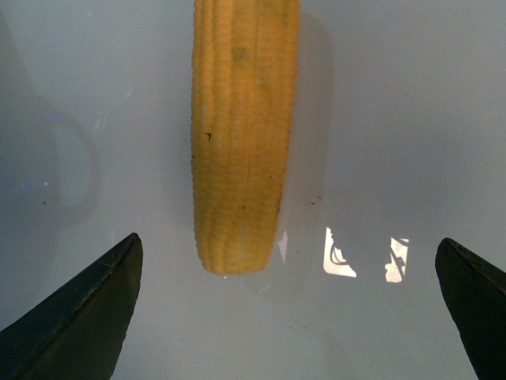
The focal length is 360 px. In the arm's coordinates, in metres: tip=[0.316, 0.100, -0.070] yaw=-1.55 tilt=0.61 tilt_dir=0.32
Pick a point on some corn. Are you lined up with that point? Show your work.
Corn: pixel (242, 110)
Where the gripper would land, going straight down: (308, 219)
Offset right in the picture: about -0.025 m
Offset up in the picture: about 0.050 m
Picture right, in the arm's axes = (cos(yaw), sin(yaw)) = (cos(-1.55), sin(-1.55)) = (0.021, -1.000)
Picture up, in the arm's axes = (-sin(yaw), cos(yaw)) = (1.000, 0.021)
Move = offset right * picture right + offset up * picture up = -0.025 * (0.021, -1.000) + 0.050 * (1.000, 0.021) = (0.049, 0.026) m
New position = tip + move = (0.316, 0.100) + (0.049, 0.026) = (0.365, 0.126) m
Distance to move = sqrt(0.049^2 + 0.026^2) = 0.055 m
Lined up (within 0.02 m)? 0.055 >= 0.02, so no
